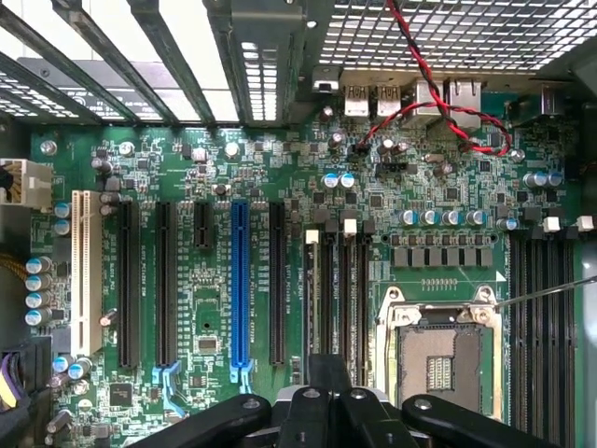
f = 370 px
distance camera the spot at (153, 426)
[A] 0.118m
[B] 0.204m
B

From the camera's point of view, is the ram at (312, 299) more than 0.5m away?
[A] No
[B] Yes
A

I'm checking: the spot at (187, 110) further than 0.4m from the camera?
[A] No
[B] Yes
A

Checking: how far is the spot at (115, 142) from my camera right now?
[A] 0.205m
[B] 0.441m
A

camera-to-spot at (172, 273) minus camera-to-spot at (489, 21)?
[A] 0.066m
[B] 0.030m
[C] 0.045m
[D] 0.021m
A

